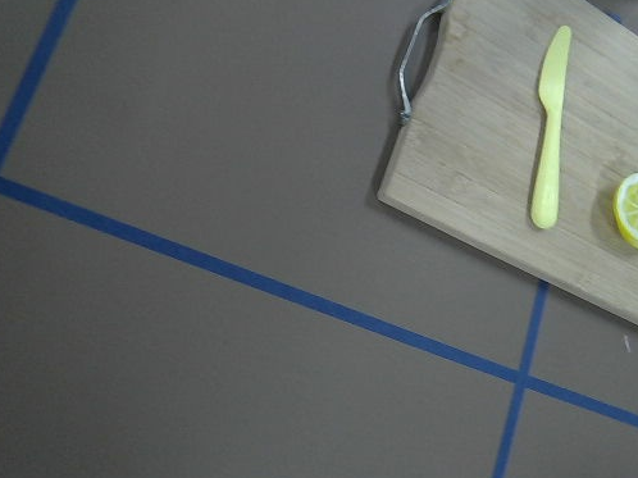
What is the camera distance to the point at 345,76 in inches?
17.54

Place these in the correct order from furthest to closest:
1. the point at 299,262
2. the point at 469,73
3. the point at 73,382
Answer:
the point at 469,73, the point at 299,262, the point at 73,382

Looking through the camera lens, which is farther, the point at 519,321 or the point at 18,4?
the point at 519,321

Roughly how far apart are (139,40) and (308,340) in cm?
23.1

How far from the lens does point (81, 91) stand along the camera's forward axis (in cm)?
39.2

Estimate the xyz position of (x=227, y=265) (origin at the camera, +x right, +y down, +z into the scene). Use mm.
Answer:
(-62, 18, 406)

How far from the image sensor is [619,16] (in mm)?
524

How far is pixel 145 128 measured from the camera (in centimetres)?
40.1

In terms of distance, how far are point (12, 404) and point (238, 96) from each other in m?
0.241

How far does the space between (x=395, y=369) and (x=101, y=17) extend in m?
0.312

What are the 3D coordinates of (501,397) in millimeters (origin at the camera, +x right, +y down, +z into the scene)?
(143, 124, 456)

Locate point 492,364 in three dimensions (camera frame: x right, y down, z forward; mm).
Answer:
(136, 98, 457)

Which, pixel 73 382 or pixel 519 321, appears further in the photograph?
pixel 519 321

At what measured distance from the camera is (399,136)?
17.55 inches

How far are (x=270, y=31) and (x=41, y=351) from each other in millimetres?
262

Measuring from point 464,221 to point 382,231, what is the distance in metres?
0.064

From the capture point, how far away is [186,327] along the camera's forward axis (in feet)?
1.294

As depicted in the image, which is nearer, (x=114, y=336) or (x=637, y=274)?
(x=114, y=336)

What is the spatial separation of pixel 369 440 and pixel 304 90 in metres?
0.256

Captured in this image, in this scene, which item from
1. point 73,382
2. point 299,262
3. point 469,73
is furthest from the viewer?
point 469,73

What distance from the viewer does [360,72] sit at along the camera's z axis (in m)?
0.450

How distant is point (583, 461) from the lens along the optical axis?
0.472 meters

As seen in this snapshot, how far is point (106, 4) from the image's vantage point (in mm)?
402
